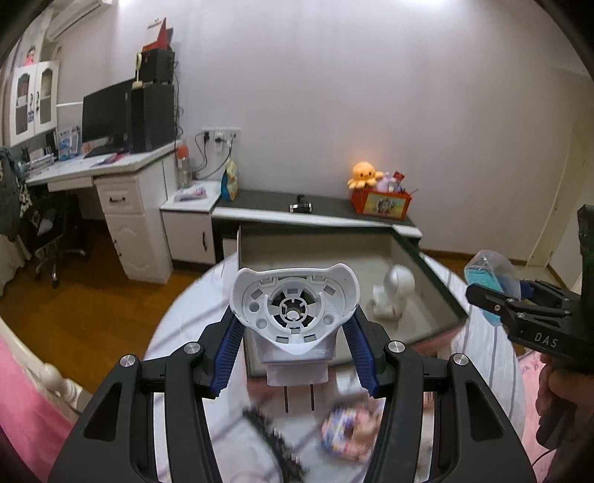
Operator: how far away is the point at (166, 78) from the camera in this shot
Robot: 86.1 centimetres.
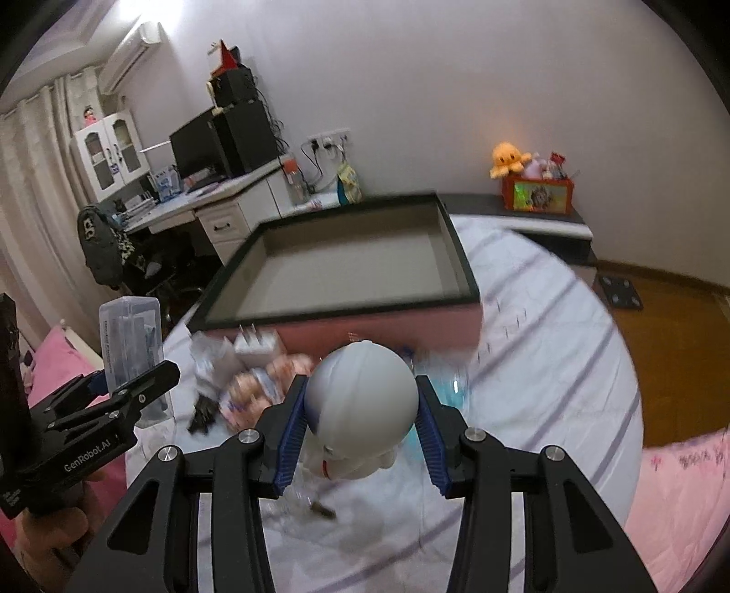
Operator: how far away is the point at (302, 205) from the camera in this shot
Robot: 140.0 centimetres.
